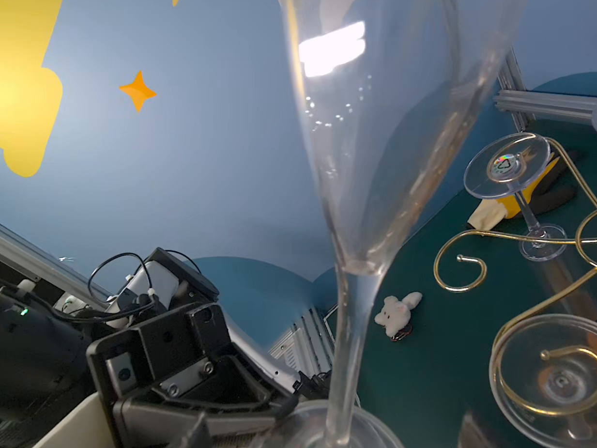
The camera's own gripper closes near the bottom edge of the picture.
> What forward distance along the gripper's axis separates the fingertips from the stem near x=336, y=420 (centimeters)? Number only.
1.2
